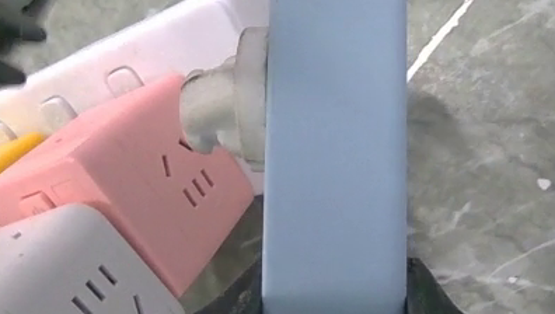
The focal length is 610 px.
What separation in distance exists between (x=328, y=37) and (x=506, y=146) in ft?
0.396

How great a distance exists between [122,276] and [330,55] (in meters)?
0.110

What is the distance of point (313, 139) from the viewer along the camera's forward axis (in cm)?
11.5

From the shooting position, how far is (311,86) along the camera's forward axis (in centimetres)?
11.7

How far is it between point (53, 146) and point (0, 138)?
0.072 m

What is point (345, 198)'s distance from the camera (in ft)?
0.367

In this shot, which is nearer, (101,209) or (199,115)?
(199,115)

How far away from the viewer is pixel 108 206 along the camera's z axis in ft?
0.652

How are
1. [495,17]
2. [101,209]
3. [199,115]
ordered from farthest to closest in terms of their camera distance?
[495,17]
[101,209]
[199,115]

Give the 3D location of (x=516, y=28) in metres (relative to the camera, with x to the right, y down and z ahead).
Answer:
(0.088, -0.047, 0.216)

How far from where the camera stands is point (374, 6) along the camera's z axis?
118mm

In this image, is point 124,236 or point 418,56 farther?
point 418,56

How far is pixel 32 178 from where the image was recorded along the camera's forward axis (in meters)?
0.206

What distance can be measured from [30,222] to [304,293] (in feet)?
0.399

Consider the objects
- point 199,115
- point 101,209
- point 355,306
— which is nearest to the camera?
point 355,306

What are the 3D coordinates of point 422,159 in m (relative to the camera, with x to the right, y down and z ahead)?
(0.057, 0.001, 0.232)

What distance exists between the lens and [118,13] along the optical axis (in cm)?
35.7

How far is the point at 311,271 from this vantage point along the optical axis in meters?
0.110

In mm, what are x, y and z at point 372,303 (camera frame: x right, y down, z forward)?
(17, 26, 107)

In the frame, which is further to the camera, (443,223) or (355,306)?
(443,223)

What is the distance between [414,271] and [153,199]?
0.110 meters

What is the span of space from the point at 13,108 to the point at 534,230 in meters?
0.215

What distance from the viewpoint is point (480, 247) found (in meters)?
0.213
